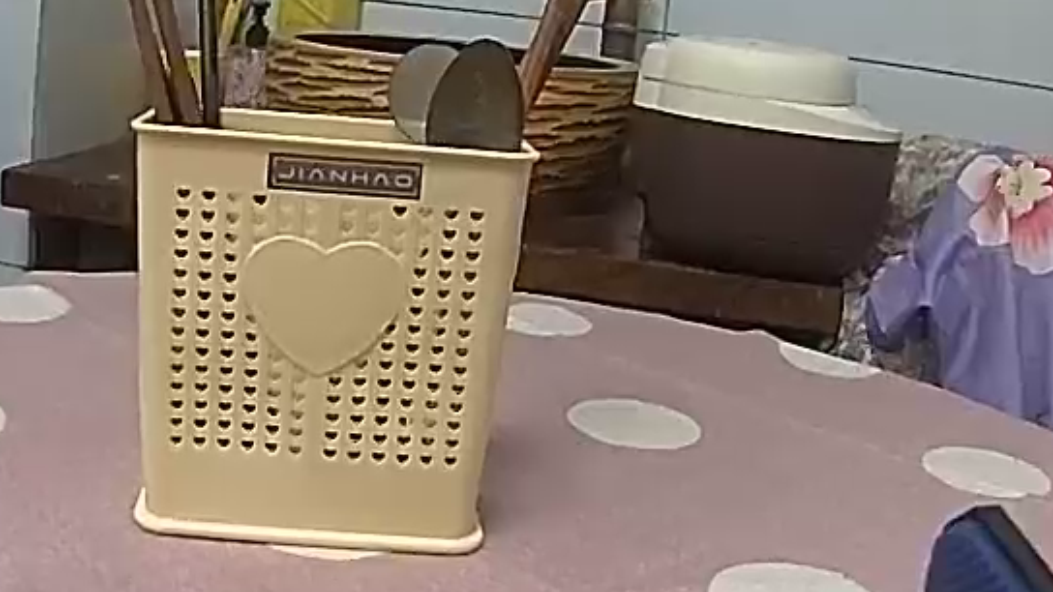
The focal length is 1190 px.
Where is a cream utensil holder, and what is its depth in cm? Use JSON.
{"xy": [328, 271], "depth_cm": 41.7}
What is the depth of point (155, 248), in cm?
41.2
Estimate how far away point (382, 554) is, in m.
0.44
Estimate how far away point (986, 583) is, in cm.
9.8
